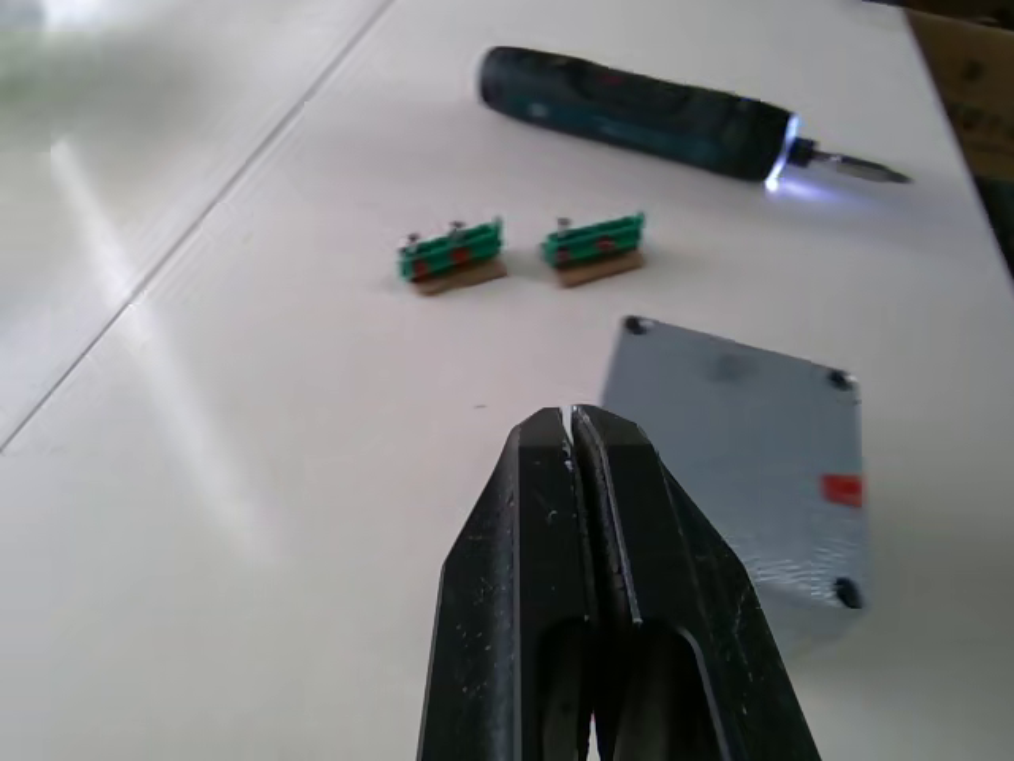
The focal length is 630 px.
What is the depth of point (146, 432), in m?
0.227
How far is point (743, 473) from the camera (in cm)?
16.6
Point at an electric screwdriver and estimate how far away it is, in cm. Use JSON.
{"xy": [723, 133], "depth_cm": 31.8}
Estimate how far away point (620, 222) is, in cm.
28.6
